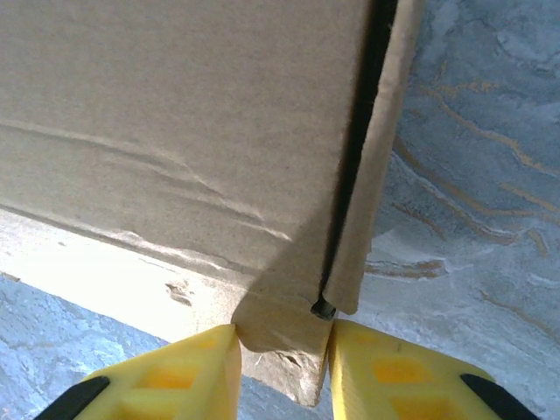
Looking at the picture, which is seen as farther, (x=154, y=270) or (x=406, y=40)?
(x=154, y=270)

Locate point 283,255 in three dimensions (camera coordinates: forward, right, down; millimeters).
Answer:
(87, 1, 12)

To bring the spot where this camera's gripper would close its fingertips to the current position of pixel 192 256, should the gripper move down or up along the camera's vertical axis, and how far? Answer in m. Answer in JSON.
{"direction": "up", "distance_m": 0.022}

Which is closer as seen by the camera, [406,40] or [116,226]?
[406,40]

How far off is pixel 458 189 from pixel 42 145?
0.421ft

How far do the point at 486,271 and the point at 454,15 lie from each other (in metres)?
0.071

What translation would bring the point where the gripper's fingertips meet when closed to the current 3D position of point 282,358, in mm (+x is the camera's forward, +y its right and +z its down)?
(2, -1, 6)

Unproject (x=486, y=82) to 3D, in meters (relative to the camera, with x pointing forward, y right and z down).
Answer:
(0.089, 0.054, -0.034)

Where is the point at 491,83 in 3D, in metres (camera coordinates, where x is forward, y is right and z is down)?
(0.089, 0.055, -0.033)

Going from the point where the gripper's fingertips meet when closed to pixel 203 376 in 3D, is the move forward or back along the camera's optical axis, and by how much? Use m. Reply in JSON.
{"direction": "back", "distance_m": 0.029}

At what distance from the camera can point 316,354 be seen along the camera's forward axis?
9.0 centimetres

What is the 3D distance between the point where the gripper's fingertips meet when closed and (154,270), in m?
0.044

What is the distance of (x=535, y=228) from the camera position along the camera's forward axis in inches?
3.58

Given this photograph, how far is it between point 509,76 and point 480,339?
7.5 centimetres

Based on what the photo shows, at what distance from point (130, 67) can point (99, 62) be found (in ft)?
0.038

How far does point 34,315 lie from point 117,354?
0.057m

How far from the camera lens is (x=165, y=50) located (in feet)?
0.307

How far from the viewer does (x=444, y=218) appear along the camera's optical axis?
99mm

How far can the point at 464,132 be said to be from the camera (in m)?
0.093

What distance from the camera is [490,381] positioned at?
6.1cm

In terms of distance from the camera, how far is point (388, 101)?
0.250ft

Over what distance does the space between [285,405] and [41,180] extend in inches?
4.66

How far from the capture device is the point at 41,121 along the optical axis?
0.353ft

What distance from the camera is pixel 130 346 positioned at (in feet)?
0.510

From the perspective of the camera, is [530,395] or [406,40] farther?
[530,395]
